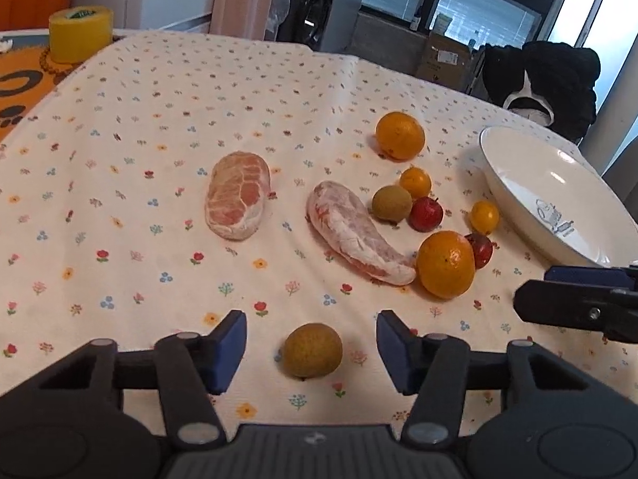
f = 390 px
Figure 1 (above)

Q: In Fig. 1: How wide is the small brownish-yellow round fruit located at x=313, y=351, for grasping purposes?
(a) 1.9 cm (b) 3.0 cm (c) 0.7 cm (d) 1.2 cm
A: (b)
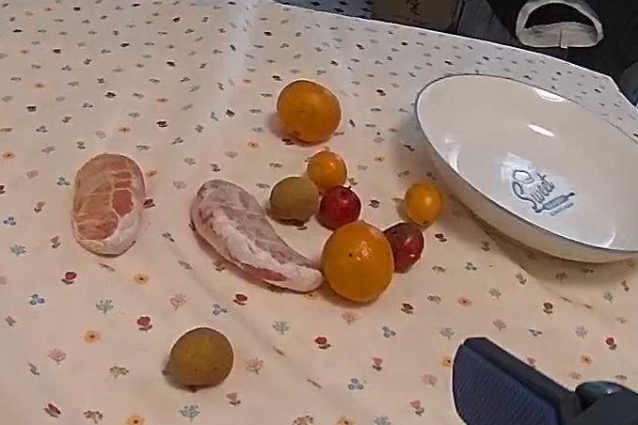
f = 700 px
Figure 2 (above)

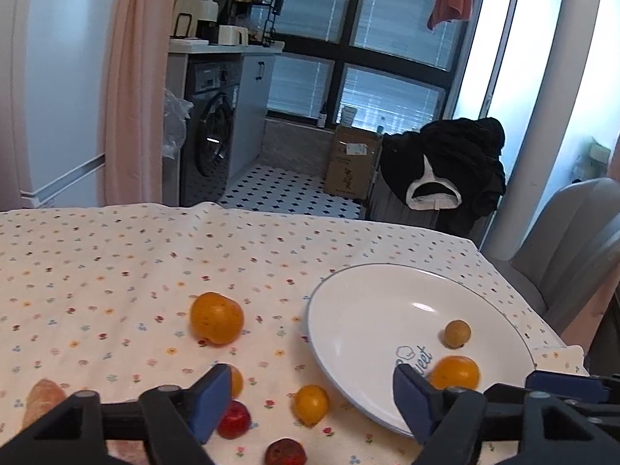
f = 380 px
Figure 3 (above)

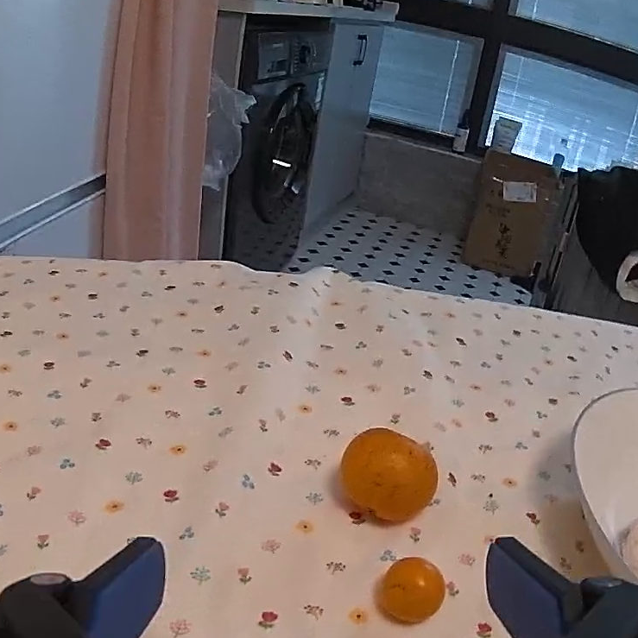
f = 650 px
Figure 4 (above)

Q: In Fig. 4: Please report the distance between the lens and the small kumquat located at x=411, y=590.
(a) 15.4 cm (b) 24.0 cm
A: (b)
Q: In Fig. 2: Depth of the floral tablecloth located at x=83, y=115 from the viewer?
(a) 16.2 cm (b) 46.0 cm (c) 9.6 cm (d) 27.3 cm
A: (b)
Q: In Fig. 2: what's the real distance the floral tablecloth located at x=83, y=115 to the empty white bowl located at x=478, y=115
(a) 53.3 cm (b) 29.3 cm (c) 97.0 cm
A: (b)
